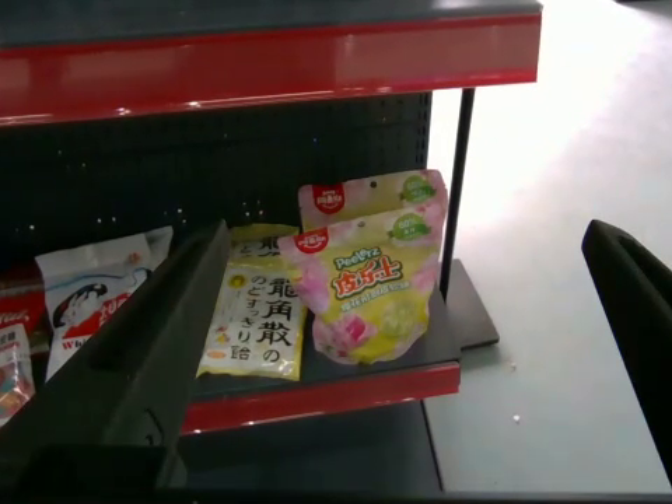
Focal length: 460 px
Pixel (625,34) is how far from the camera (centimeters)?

216.5 centimeters from the camera.

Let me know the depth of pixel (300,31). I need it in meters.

I'd say 0.266 meters.

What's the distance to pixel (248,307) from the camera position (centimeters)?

64.2 centimeters.

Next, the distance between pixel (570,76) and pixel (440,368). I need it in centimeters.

Around 186.4 centimeters, point to point.

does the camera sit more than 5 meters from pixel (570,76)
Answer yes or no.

No.

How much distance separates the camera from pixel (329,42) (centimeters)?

26.9 centimeters, roughly.

